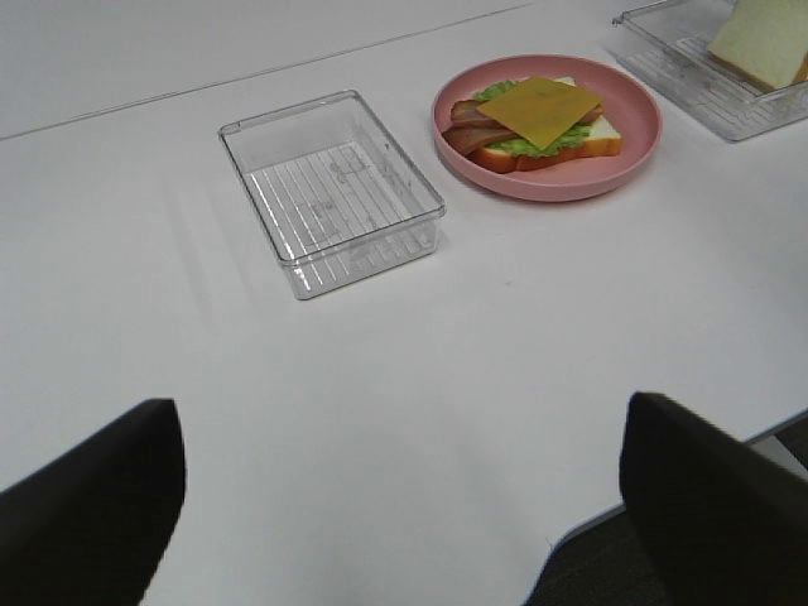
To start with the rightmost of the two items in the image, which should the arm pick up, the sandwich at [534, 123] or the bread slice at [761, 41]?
the bread slice
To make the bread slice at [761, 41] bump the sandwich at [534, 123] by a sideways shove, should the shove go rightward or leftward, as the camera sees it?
leftward
